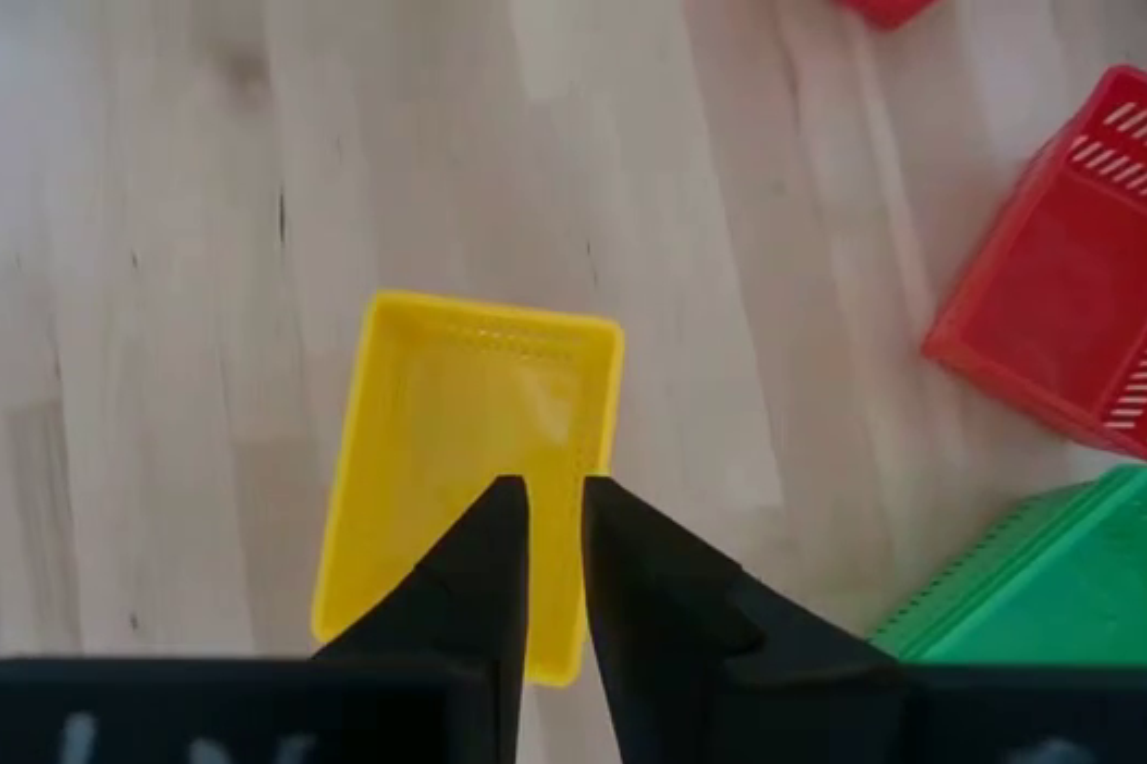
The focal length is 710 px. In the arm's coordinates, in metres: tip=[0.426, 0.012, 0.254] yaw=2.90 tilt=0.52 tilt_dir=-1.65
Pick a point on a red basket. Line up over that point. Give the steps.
Red basket: at (1054, 327)
Going straight down, the gripper lands at: (548, 502)
Error right in the image ≈ 0.258 m
Error up in the image ≈ 0.088 m
Image right, in the arm's axes = (cos(yaw), sin(yaw)) = (cos(2.90), sin(2.90)) = (-0.971, 0.239)
Image up, in the arm's axes = (-sin(yaw), cos(yaw)) = (-0.239, -0.971)
Move = error right × image right + error up × image up = 0.258 × (-0.971, 0.239) + 0.088 × (-0.239, -0.971) = (-0.272, -0.024) m
Target = tip + move = (0.426, 0.012) + (-0.272, -0.024) = (0.154, -0.012) m
Length of the move = √((-0.272)² + (-0.024)²) = 0.273 m
Lined up already (within 0.02 m)? 0.273 ≥ 0.02, so no
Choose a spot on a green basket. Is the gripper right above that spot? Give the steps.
Green basket: at (1058, 595)
Going straight down, the gripper lands at: (548, 502)
Error right in the image ≈ 0.244 m
Error up in the image ≈ -0.044 m
Image right, in the arm's axes = (cos(yaw), sin(yaw)) = (cos(2.90), sin(2.90)) = (-0.971, 0.239)
Image up, in the arm's axes = (-sin(yaw), cos(yaw)) = (-0.239, -0.971)
Move = error right × image right + error up × image up = 0.244 × (-0.971, 0.239) + (-0.044) × (-0.239, -0.971) = (-0.226, 0.101) m
Target = tip + move = (0.426, 0.012) + (-0.226, 0.101) = (0.200, 0.113) m
Length of the move = √((-0.226)² + 0.101²) = 0.248 m
Lined up (within 0.02 m)? 0.248 ≥ 0.02, so no
